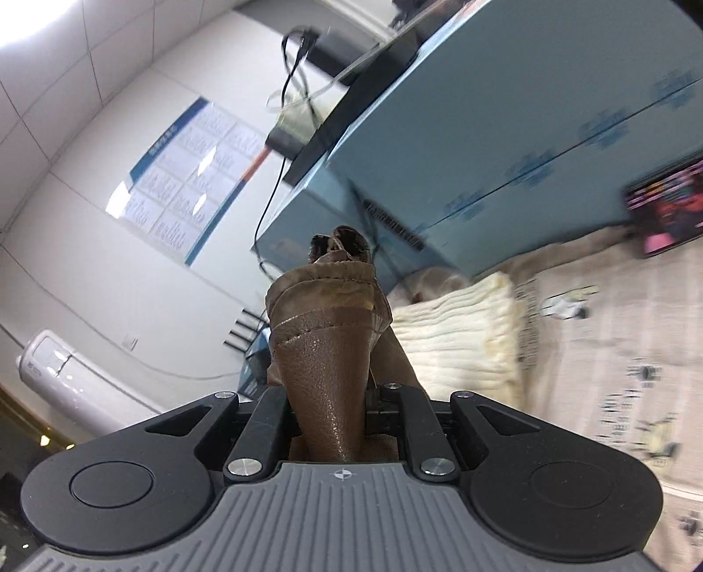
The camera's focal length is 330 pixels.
Depth estimate for the blue board seen at 505,145, please. Use cm. No need to be exact. Leave out the unit. 24
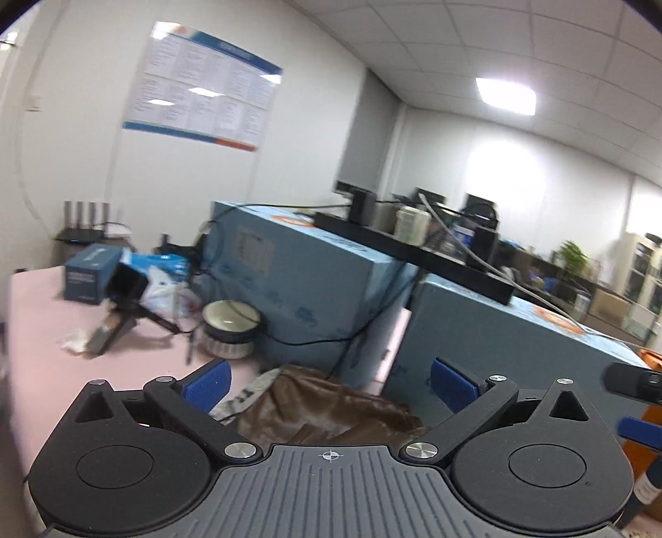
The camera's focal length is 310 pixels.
Depth estimate for the point at 82,398, please. Use cm. No need to be exact. Leave out the unit. 7
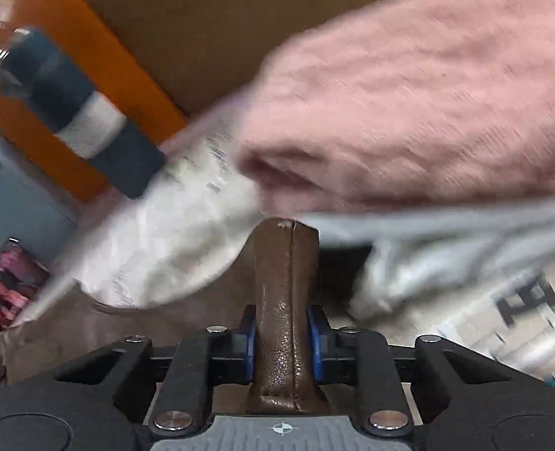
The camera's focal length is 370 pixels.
Depth estimate for the folded pink knit sweater seen at 450,96, please. Use cm. No need to be exact. Leave out the unit. 14
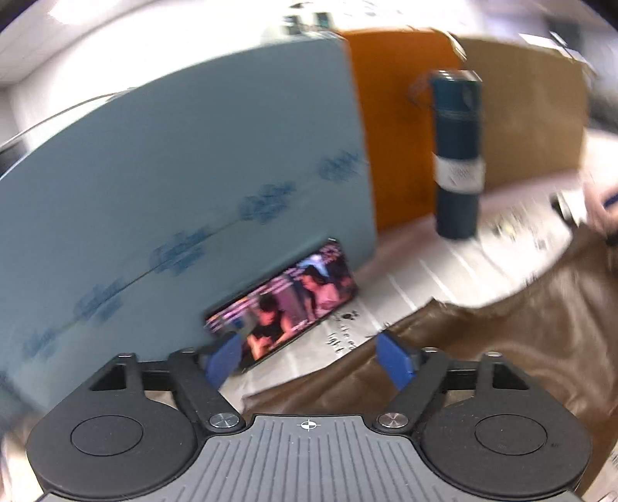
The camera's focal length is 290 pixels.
Depth estimate for the printed cloth seen at 421,270, please. Use cm. No need to be exact. Leave out the unit. 34
